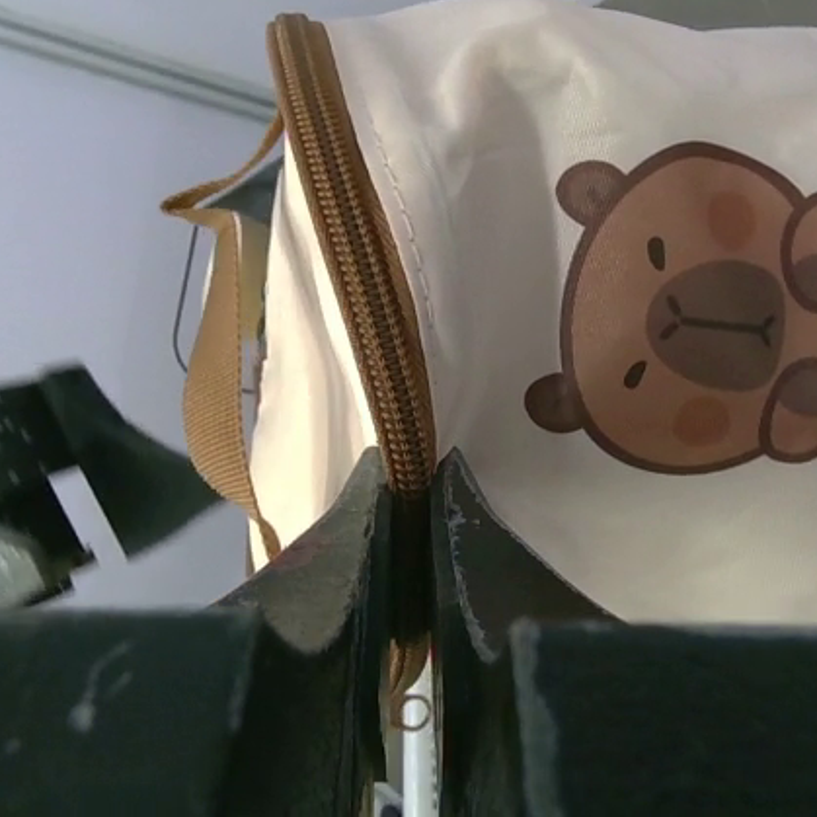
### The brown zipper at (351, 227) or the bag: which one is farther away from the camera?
bag

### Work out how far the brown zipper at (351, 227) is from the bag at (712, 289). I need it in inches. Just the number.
3.4

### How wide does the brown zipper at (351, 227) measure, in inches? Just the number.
0.4

